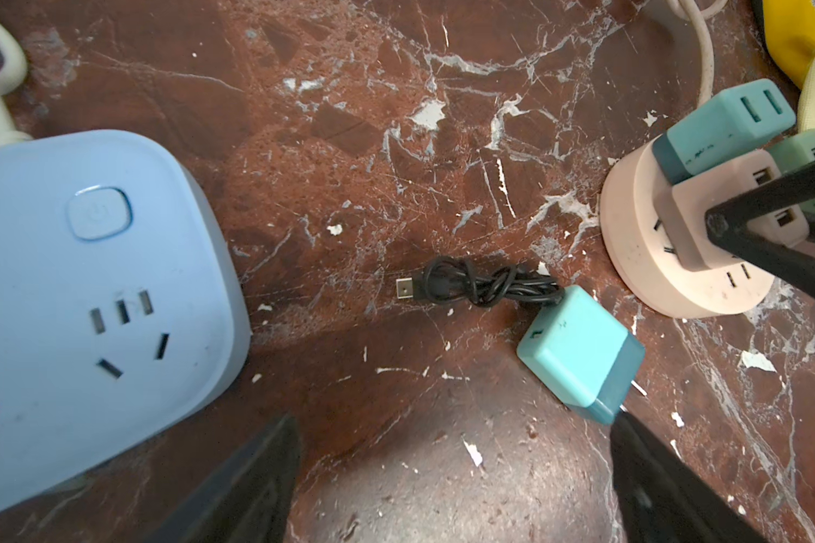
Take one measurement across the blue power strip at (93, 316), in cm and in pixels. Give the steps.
True size ≈ 9.9 cm
Edges: (93, 130), (93, 467)
Size in the image = 467 - 130 = 337 px
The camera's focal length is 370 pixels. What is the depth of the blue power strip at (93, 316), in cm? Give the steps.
Distance from the camera = focal length · true size / size in the image = 370 · 9.9 / 337 = 10.9 cm
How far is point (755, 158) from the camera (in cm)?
16.0
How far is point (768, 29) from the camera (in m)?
0.313
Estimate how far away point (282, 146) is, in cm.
17.3
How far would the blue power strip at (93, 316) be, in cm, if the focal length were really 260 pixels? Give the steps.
Distance from the camera = focal length · true size / size in the image = 260 · 9.9 / 337 = 7.6 cm
